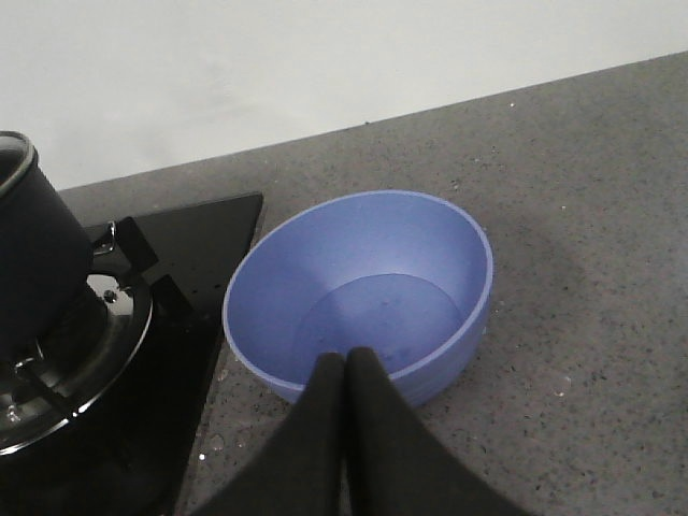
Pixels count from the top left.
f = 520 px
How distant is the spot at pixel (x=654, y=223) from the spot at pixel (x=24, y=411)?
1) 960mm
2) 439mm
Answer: 2
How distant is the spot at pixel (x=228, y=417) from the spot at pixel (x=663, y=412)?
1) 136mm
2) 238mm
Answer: 2
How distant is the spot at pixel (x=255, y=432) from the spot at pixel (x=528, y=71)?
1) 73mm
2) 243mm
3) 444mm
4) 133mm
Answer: 3
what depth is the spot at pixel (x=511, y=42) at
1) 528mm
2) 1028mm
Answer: 1
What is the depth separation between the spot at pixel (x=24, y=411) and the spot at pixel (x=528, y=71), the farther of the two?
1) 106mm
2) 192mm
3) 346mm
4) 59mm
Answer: 2
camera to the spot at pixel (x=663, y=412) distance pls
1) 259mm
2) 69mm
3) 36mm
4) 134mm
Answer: 1
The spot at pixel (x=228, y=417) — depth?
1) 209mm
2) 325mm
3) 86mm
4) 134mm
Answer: 2
